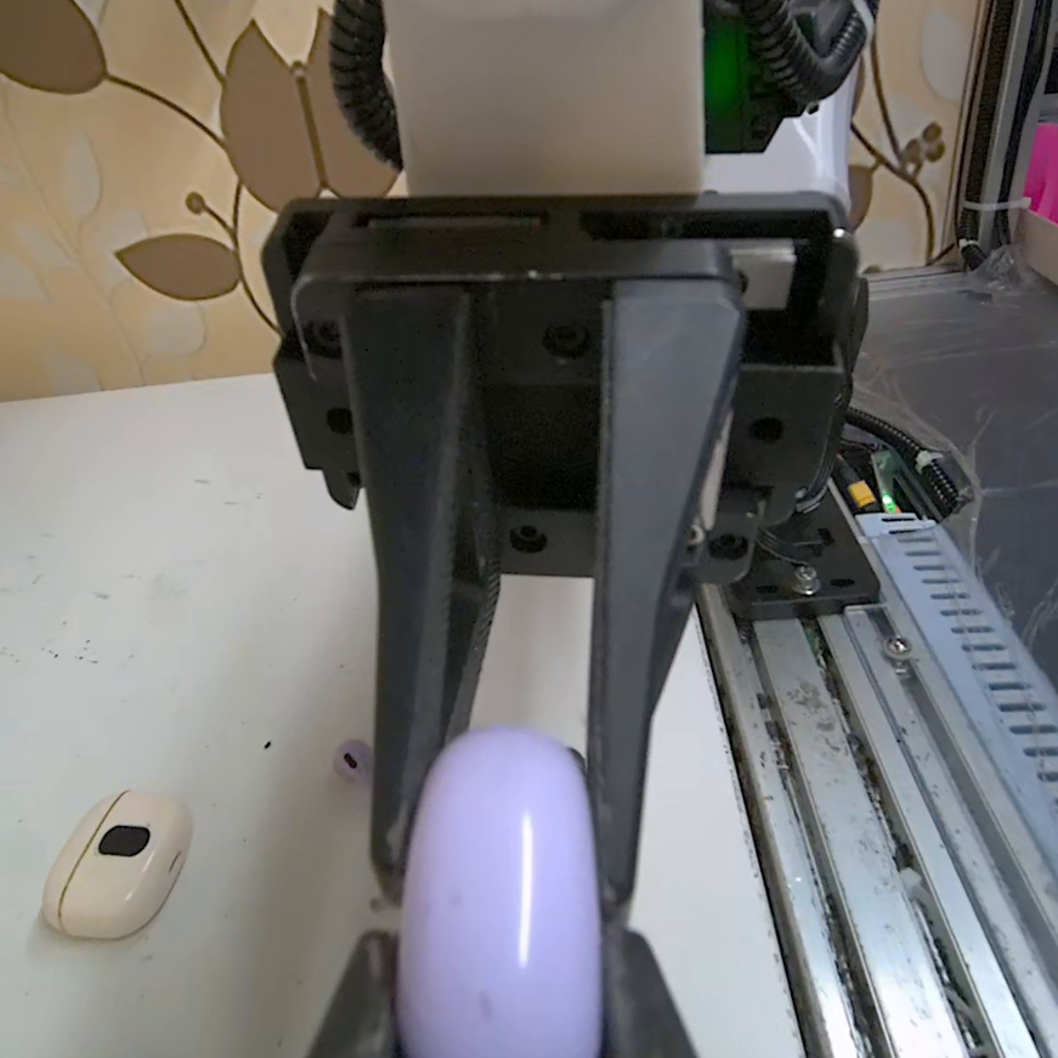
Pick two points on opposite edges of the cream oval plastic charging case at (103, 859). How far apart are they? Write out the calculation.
Actual size ≈ 4.2 cm
Edge pixels: (68, 842), (169, 892)
Size in the image = sqrt((169 - 68)^2 + (892 - 842)^2) = 113 px
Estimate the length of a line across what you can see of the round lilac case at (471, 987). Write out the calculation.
Actual size ≈ 1.9 cm
Edge pixels: (397, 987), (600, 987)
Size in the image = 600 - 397 = 203 px
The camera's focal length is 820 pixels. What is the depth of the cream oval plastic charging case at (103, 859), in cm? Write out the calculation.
Depth = focal length * actual size / size in the image = 820 * 4.2 / 113 = 30.5 cm
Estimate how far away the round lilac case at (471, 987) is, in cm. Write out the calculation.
Depth = focal length * actual size / size in the image = 820 * 1.9 / 203 = 7.7 cm
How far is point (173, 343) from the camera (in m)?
0.761
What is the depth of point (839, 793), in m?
0.303
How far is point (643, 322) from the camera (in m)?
0.132
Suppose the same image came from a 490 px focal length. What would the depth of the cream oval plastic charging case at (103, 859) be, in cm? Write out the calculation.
Depth = focal length * actual size / size in the image = 490 * 4.2 / 113 = 18.2 cm
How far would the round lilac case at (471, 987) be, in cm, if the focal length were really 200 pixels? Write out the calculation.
Depth = focal length * actual size / size in the image = 200 * 1.9 / 203 = 1.9 cm
